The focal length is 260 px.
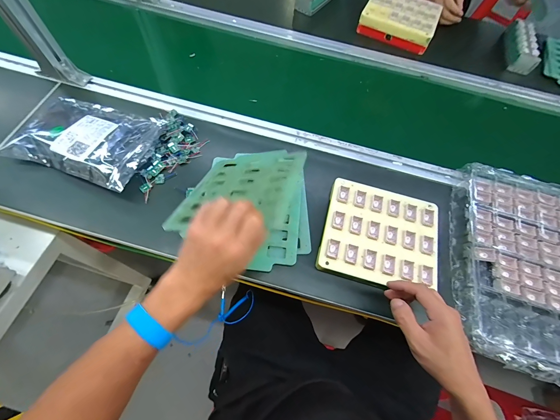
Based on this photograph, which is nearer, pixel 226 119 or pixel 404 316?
pixel 404 316

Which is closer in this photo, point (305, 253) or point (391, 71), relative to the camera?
point (305, 253)

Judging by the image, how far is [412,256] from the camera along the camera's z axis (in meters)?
0.452

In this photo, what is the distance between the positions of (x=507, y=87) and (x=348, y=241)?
0.676 meters

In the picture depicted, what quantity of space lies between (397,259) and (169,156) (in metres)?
0.468

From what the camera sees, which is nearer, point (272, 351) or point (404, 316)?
point (404, 316)

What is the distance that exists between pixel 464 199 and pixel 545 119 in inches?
20.64

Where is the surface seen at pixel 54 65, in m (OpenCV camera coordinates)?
(-0.480, -0.308, 0.560)

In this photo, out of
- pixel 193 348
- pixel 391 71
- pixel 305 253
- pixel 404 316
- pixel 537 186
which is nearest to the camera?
pixel 404 316

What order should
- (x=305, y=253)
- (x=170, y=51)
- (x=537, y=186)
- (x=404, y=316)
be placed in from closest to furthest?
1. (x=404, y=316)
2. (x=305, y=253)
3. (x=537, y=186)
4. (x=170, y=51)

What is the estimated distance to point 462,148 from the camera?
40.83 inches

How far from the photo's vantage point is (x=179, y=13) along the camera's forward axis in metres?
0.767

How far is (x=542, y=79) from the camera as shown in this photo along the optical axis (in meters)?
0.736

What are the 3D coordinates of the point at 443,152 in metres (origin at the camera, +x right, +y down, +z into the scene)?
(0.677, -0.241, 1.092)

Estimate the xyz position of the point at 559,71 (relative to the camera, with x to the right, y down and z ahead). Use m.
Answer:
(0.747, -0.369, 0.702)

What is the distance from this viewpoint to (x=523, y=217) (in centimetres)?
50.8

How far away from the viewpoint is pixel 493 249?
0.472 m

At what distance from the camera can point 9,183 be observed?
0.488 meters

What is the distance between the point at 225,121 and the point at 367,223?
37.2cm

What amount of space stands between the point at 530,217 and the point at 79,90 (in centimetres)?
97.9

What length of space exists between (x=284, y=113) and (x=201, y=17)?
37.9cm

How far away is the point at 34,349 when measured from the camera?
1.003 metres

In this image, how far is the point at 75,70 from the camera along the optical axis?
590 millimetres
